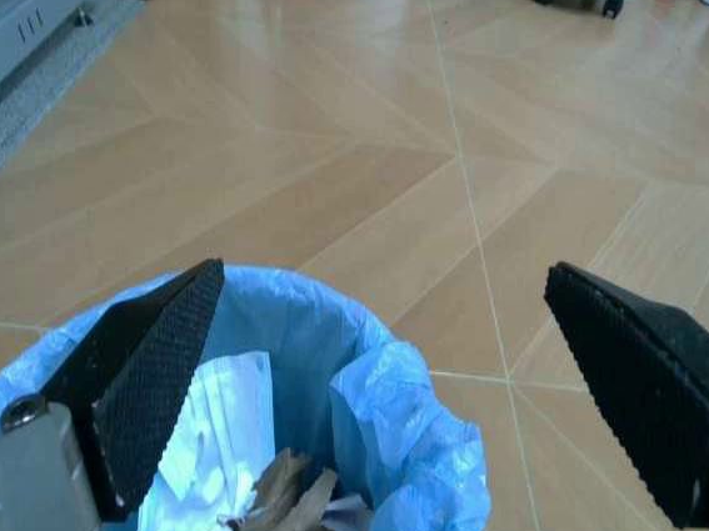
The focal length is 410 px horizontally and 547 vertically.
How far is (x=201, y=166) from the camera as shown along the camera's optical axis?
726mm

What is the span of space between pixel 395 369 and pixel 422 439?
0.033 metres

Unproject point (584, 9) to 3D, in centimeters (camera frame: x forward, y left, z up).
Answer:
(141.4, -80.5, 67.3)

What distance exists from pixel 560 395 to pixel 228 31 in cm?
98.2

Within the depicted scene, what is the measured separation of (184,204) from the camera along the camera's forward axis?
668mm

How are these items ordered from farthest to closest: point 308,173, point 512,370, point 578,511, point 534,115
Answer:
point 534,115 → point 308,173 → point 512,370 → point 578,511

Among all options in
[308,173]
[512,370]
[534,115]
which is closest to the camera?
[512,370]

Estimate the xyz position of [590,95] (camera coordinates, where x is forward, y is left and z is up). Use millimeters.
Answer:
(1037, -606, 327)

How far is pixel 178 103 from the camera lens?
833mm

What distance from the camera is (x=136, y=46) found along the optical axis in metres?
0.955

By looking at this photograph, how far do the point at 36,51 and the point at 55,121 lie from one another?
241 millimetres

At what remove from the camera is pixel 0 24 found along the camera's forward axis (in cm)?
74.4

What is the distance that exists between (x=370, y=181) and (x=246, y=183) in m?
0.222

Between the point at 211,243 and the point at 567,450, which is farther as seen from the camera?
the point at 211,243

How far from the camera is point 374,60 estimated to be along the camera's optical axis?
3.369ft

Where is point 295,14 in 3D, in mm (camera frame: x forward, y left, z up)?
(1143, 166, 533)

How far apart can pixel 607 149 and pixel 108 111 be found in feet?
3.444

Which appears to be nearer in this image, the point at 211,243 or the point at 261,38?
the point at 211,243

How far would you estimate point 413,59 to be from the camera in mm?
1055

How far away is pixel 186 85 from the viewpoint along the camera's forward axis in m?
0.879

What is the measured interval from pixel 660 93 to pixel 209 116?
1152mm

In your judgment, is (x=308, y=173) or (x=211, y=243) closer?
(x=211, y=243)

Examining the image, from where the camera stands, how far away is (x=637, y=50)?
1.235 meters
